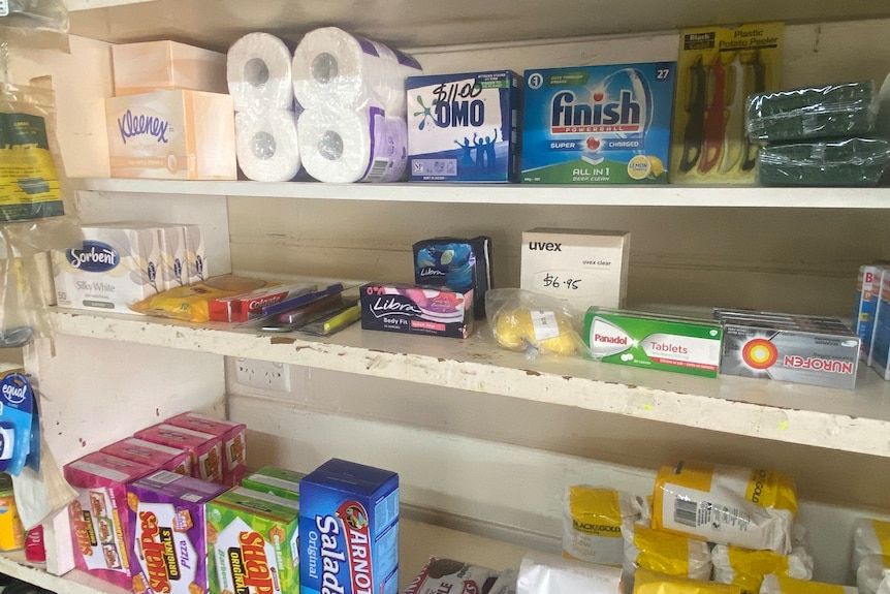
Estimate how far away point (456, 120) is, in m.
0.857
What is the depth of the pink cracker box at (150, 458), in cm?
106.3
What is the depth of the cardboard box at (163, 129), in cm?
93.5
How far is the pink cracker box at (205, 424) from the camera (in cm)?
115.5
